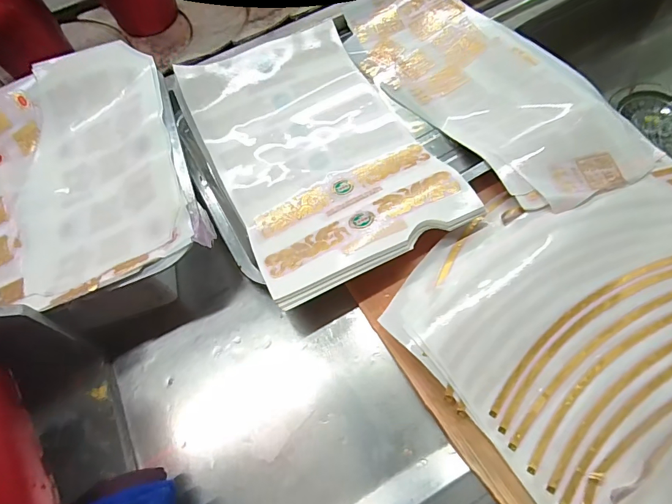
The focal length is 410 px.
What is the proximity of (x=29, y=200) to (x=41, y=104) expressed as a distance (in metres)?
0.115

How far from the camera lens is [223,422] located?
0.308 metres

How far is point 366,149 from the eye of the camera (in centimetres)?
41.1

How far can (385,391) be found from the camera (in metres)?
0.302

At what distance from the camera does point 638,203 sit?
1.109ft

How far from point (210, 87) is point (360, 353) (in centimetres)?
32.2

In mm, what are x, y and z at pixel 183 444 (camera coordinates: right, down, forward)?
(-112, 142, 302)

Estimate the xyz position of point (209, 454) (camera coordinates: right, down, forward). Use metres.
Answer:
(-0.092, 0.147, 0.299)

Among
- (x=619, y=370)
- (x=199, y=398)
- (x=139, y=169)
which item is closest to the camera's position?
(x=619, y=370)

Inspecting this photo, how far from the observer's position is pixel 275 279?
31.9 cm

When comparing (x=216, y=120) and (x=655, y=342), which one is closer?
(x=655, y=342)

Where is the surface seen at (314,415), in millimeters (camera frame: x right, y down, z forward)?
(-16, 120, 302)

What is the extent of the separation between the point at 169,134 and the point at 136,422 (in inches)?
9.54

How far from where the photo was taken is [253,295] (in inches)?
14.22

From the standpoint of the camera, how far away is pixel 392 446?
286 millimetres

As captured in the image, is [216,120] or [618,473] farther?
[216,120]

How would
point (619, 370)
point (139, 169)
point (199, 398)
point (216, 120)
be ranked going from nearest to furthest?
point (619, 370) → point (199, 398) → point (139, 169) → point (216, 120)

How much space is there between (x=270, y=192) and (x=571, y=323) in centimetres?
27.6

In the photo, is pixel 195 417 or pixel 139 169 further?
pixel 139 169

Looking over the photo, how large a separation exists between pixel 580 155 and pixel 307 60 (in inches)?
11.62

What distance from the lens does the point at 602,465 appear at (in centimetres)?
25.5

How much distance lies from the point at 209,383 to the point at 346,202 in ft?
0.617

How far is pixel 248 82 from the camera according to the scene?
17.58 inches
